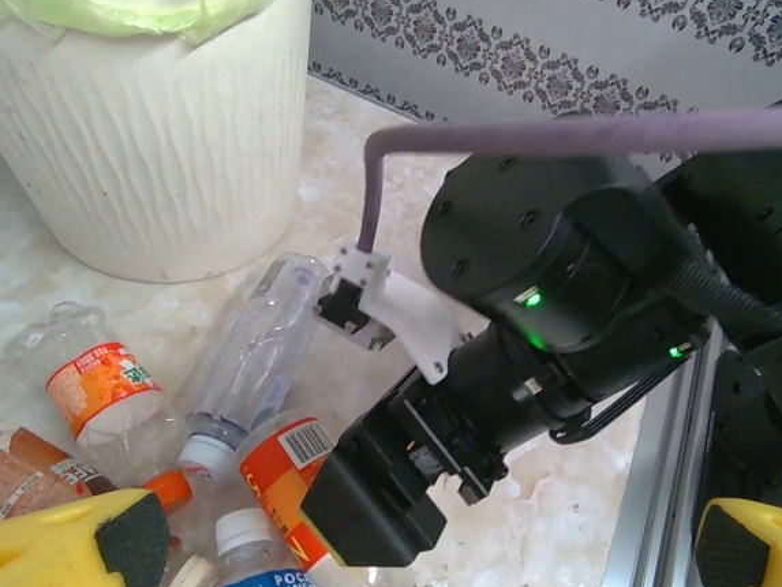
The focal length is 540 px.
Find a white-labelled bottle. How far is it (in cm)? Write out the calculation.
Pixel: (255, 358)
Opposite edges: (202, 474), (299, 256)
Span in pixels = sqrt((299 - 202)^2 + (474 - 256)^2) = 239 px
Physical span: about 17.7 cm
Depth = focal length * physical span / span in pixels = 540 * 17.7 / 239 = 40.0 cm
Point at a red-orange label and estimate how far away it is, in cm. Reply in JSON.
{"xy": [104, 374], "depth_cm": 33.7}
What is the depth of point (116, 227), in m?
0.390
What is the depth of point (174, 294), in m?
0.447
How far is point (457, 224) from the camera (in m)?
0.180
